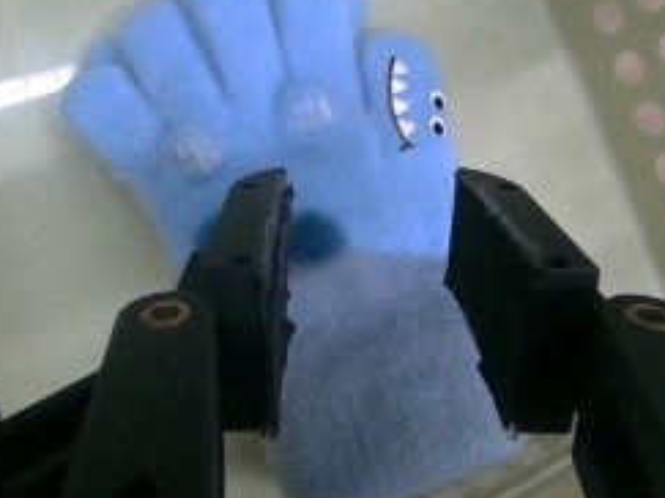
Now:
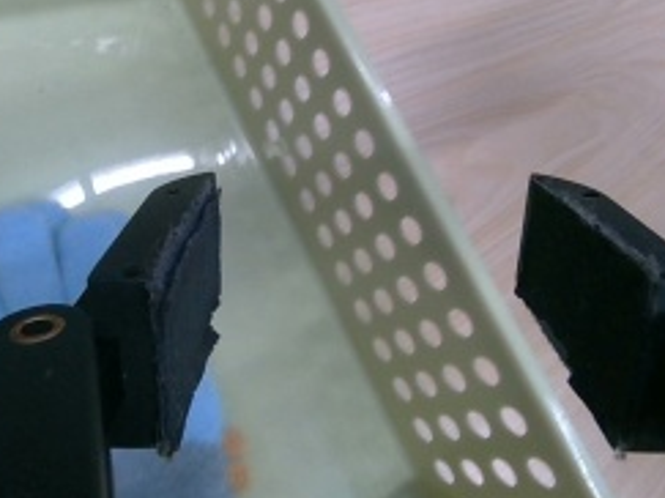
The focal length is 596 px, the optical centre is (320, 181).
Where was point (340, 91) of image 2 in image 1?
out of view
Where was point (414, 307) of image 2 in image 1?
out of view
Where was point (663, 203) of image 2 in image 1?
out of view
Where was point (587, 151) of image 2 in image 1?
out of view
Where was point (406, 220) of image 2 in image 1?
out of view
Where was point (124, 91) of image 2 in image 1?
out of view
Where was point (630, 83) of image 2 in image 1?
out of view
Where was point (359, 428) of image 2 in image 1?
[614, 259]
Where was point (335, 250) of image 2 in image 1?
[622, 35]
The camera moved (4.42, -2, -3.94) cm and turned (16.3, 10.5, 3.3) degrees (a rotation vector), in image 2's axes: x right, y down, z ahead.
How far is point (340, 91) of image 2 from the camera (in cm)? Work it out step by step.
In image 1: out of view, so can't triangulate
Depth by eye ≈ 18.8 cm
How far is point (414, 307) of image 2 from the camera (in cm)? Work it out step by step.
In image 1: out of view, so can't triangulate
Depth by eye ≈ 18.8 cm
